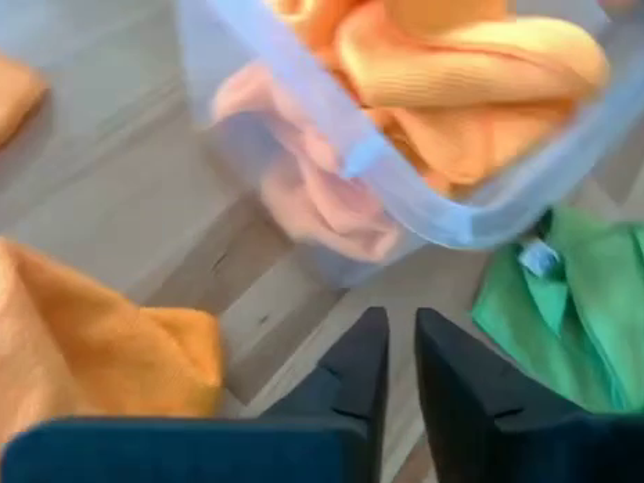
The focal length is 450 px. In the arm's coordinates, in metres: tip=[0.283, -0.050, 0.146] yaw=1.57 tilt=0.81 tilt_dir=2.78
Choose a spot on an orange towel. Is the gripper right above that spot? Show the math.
Orange towel: pixel (45, 352)
Going straight down, the gripper lands at: (286, 392)
Error right in the picture ≈ -0.106 m
Error up in the picture ≈ 0.009 m
Picture right, in the arm's axes = (cos(yaw), sin(yaw)) = (cos(1.57), sin(1.57)) = (0.001, 1.000)
Picture up, in the arm's axes = (-sin(yaw), cos(yaw)) = (-1.000, 0.001)
Move = error right × picture right + error up × picture up = -0.106 × (0.001, 1.000) + 0.009 × (-1.000, 0.001) = (-0.009, -0.106) m
Goal = tip + move = (0.283, -0.050) + (-0.009, -0.106) = (0.274, -0.156) m
Distance to move = √((-0.009)² + (-0.106)²) = 0.106 m
Lined up (within 0.02 m)? 0.106 ≥ 0.02, so no
